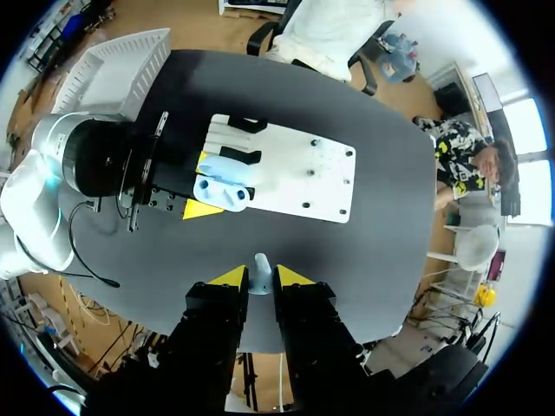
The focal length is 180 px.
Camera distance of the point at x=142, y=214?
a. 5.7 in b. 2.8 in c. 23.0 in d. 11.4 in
d
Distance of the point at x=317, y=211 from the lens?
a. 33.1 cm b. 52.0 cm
a
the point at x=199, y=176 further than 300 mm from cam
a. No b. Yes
a
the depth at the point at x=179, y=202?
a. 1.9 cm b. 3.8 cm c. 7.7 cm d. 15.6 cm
d
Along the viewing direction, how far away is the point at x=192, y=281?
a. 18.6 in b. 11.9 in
b
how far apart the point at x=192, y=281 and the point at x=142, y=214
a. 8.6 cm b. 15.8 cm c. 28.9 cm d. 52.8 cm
b
